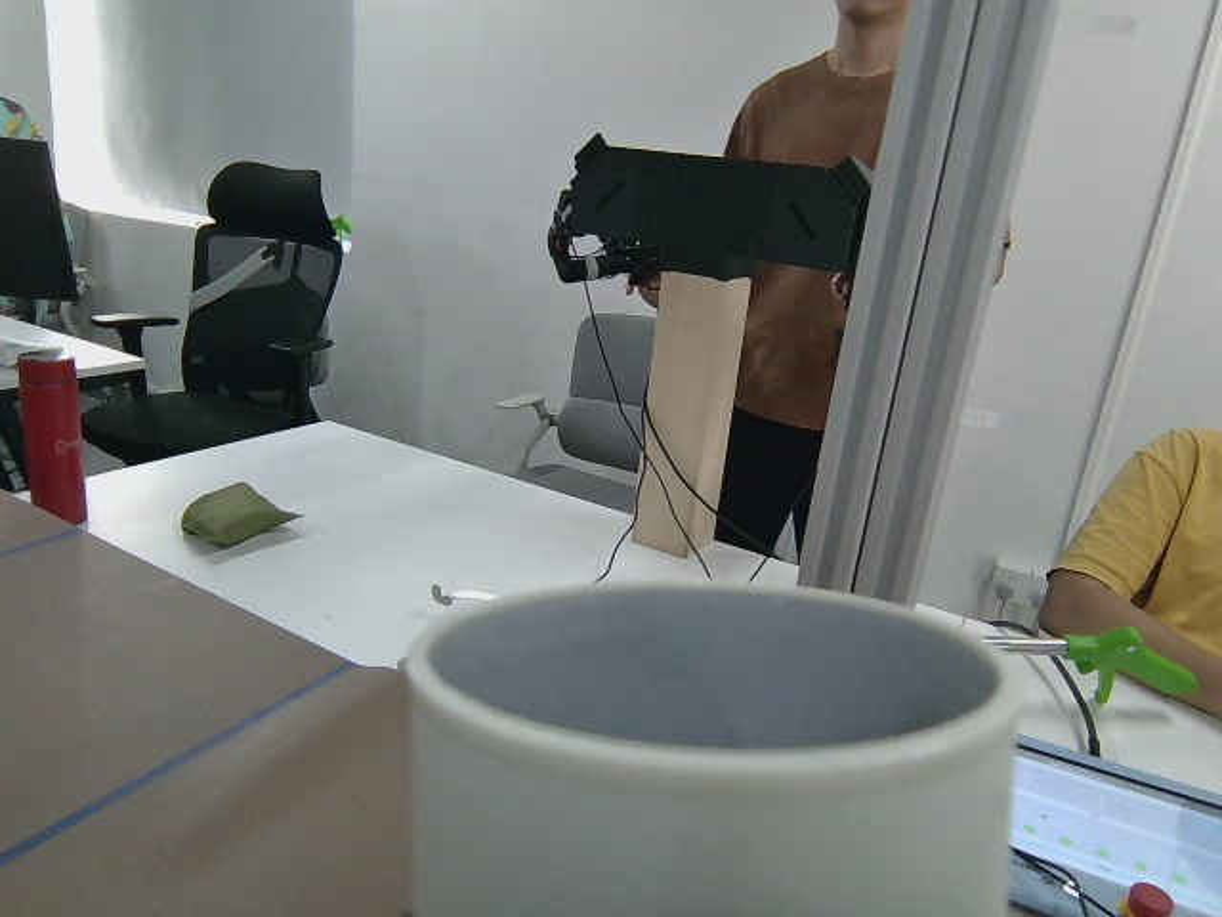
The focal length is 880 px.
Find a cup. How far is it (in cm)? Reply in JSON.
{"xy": [634, 749], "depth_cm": 10.7}
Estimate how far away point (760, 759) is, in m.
0.11
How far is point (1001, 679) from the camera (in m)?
0.14
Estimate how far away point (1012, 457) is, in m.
2.26
